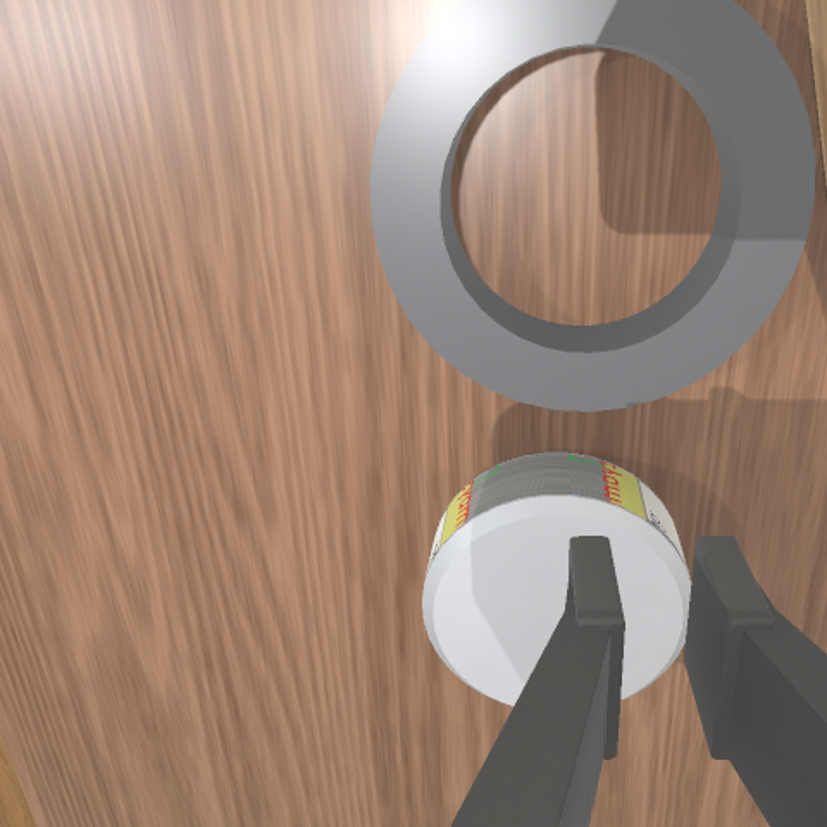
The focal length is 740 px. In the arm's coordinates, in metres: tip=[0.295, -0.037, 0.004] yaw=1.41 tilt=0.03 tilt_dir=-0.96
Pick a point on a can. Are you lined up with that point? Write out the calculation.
Can: pixel (524, 569)
Going straight down, the gripper lands at: (602, 369)
Error right in the image ≈ -0.022 m
Error up in the image ≈ -0.059 m
Image right, in the arm's axes = (cos(yaw), sin(yaw)) = (cos(1.41), sin(1.41)) = (0.160, 0.987)
Image up, in the arm's axes = (-sin(yaw), cos(yaw)) = (-0.987, 0.160)
Move = error right · image right + error up · image up = -0.022 · (0.160, 0.987) + (-0.059) · (-0.987, 0.160) = (0.055, -0.031) m
Goal = tip + move = (0.295, -0.037) + (0.055, -0.031) = (0.350, -0.068) m
Distance to move = √(0.055² + (-0.031)²) = 0.063 m
Lined up (within 0.02 m)? 0.063 ≥ 0.02, so no
